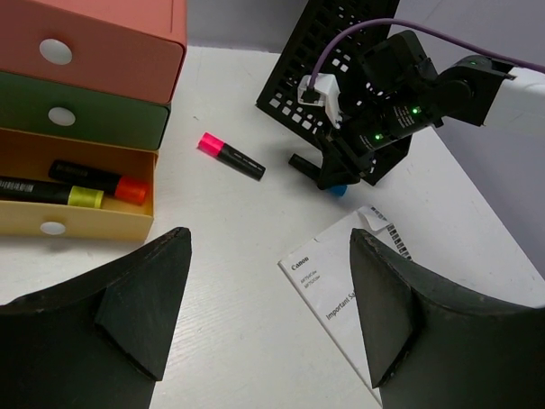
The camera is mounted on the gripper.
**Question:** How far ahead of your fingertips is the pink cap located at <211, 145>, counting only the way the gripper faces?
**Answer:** Estimated 301 mm.

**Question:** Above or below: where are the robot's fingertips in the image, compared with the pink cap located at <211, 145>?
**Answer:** The robot's fingertips appear below the pink cap located at <211, 145> in the image.

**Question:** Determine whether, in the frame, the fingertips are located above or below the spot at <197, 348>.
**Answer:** The fingertips appear above the spot at <197, 348> in the frame.

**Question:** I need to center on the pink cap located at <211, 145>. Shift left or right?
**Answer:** The answer is left.

